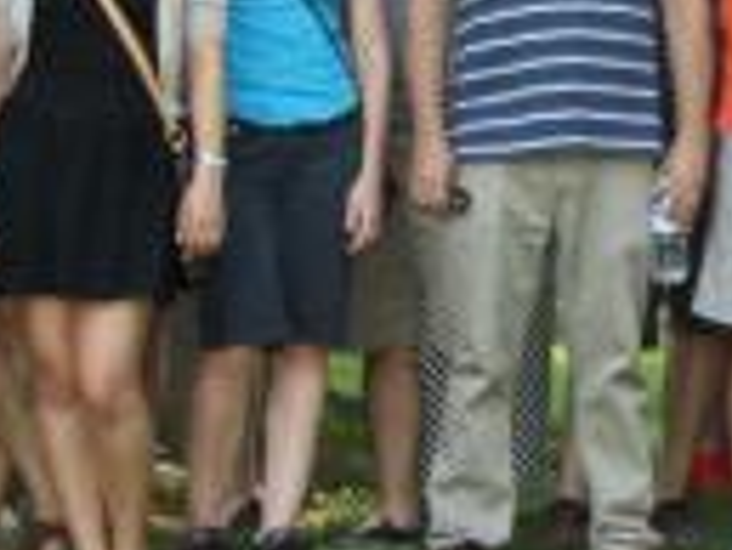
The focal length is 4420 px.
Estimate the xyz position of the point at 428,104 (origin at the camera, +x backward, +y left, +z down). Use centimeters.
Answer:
(-823, -12, -31)

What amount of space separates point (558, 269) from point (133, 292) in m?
0.81

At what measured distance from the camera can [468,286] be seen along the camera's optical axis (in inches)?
325

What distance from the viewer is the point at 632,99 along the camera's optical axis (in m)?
8.16

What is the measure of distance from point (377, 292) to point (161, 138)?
2.64 feet

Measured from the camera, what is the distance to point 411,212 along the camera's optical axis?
842 cm

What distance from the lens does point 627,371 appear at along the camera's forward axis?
828 centimetres

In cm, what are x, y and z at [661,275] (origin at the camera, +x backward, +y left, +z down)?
(-945, -63, 0)

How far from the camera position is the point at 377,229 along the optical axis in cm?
832

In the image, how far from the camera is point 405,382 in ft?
29.1

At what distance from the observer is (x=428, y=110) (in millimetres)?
8234

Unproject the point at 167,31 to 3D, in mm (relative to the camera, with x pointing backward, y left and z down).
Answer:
(-8120, 356, -443)

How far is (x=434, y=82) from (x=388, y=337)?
719 millimetres

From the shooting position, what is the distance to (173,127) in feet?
26.6

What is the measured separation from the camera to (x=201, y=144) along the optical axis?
8.11 meters
